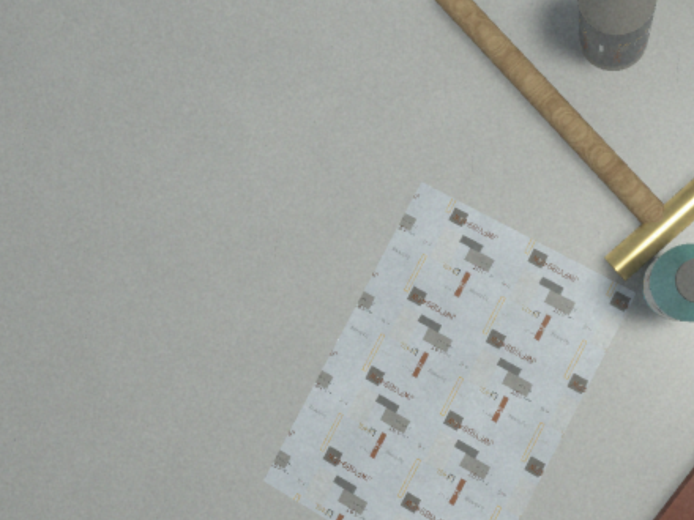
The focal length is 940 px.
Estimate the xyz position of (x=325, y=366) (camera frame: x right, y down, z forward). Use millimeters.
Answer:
(-18, 93, 850)

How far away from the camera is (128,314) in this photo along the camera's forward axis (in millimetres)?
900

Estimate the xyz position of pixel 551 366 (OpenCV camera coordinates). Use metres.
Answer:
(0.174, 0.091, 0.800)

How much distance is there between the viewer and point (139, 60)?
912 millimetres

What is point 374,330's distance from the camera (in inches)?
33.10

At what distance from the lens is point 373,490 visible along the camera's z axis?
83.4cm

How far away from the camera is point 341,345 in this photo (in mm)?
848

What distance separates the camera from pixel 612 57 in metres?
0.755

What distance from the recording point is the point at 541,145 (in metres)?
0.812

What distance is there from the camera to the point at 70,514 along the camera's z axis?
90.3cm

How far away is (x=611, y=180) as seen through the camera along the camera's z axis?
773 mm

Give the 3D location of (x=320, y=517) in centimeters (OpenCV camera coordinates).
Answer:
(-2.1, 22.2, 84.4)
